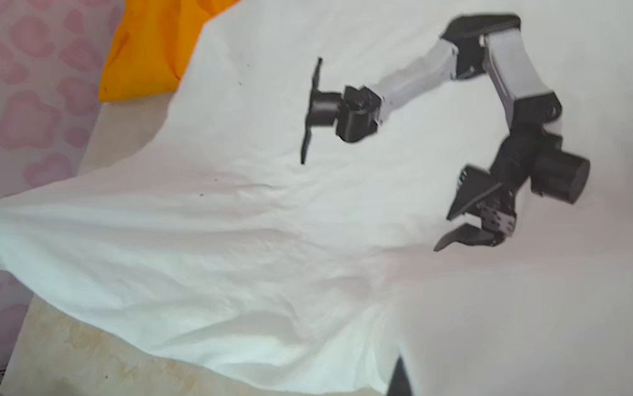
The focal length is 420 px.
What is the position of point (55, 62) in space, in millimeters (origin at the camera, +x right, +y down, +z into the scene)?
(-418, -219, 806)

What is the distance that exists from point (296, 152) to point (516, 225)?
25.5 centimetres

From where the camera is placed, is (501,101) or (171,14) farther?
(171,14)

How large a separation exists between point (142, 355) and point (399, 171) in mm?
364

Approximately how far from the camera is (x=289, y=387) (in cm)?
34.3

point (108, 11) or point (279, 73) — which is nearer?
point (279, 73)

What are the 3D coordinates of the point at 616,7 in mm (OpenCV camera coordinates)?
(239, -142, 281)

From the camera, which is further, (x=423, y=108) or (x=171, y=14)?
(x=171, y=14)

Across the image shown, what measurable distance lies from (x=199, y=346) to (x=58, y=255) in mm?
147

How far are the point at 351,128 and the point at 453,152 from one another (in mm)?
108

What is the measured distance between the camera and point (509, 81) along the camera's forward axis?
12.96 inches

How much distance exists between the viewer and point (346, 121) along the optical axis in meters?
0.419

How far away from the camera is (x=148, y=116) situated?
26.90 inches

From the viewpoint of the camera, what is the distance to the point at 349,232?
408 millimetres

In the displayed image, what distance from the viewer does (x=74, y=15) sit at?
81.0 centimetres

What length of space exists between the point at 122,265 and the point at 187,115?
0.206 m

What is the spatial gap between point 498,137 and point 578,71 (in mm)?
82

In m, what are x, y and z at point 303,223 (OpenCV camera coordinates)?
(-0.008, 0.022, 0.442)

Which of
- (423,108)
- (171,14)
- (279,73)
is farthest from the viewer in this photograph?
(171,14)

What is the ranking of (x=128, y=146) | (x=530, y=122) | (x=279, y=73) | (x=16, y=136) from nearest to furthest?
(x=530, y=122) → (x=279, y=73) → (x=128, y=146) → (x=16, y=136)

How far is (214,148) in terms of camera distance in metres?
0.537

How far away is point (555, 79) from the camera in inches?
12.02

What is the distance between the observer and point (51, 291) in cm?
43.4
